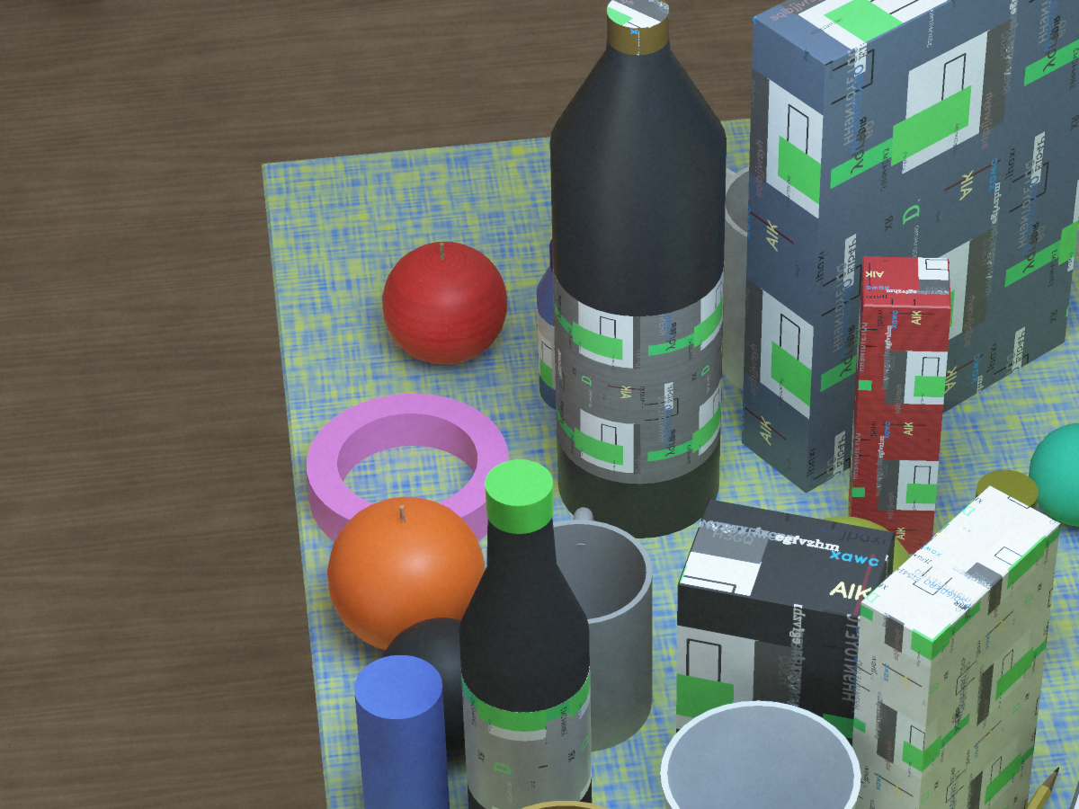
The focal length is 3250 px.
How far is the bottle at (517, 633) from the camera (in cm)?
148.6
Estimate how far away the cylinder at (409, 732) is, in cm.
154.9
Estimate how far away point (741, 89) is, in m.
3.097
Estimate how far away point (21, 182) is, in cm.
301.2
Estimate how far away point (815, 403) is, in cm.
172.2
